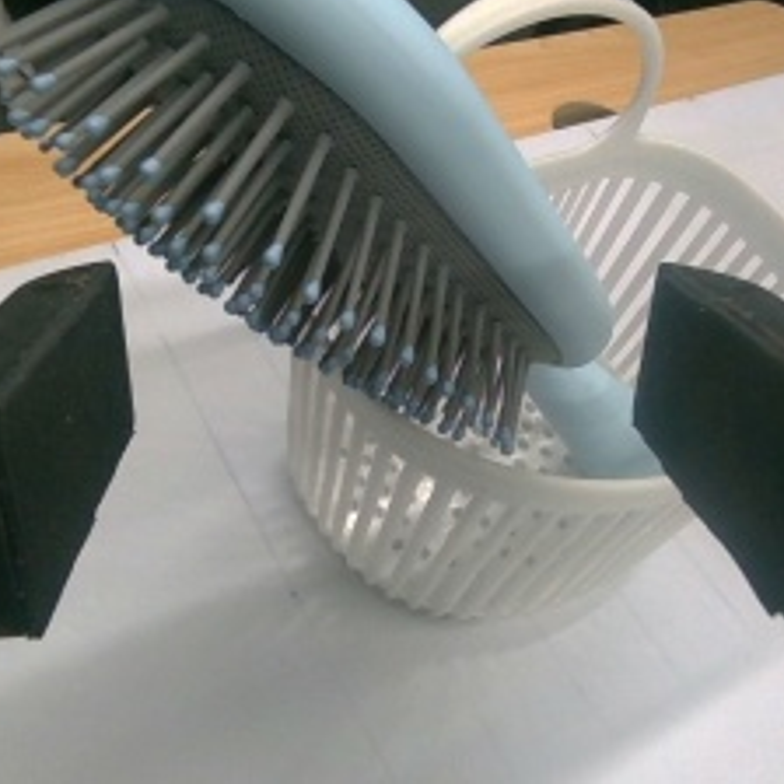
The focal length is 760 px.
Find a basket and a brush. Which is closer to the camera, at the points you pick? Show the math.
Basket: pixel (477, 530), depth ≈ 17.1 cm
Brush: pixel (239, 92), depth ≈ 8.8 cm
Depths: 8.8 < 17.1
Answer: brush
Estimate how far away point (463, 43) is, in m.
0.15
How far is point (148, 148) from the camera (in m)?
0.08
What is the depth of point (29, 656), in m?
0.20
